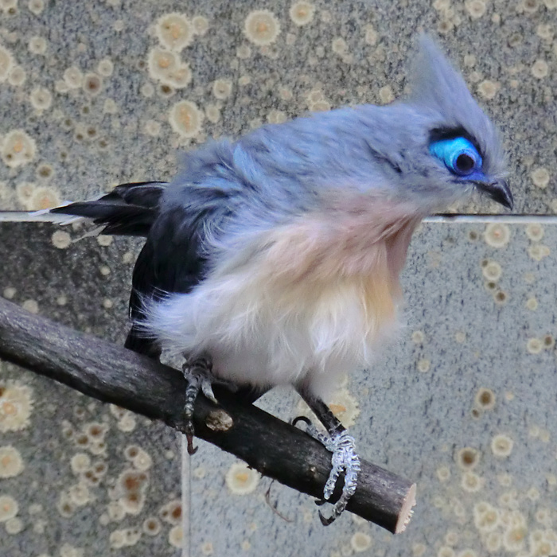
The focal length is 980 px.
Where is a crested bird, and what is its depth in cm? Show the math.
Pixel: (297, 242)
Opposite edges: (154, 357), (473, 103)
Size in pixels = sqrt((473 - 154)**2 + (357 - 103)**2) = 408 px
True size ~ 21.0 cm
Depth = focal length * true size / size in pixels = 980 * 21.0 / 408 = 50.4 cm
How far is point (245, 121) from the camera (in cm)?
72.3
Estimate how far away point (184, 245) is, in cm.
52.3
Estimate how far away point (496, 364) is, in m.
0.733
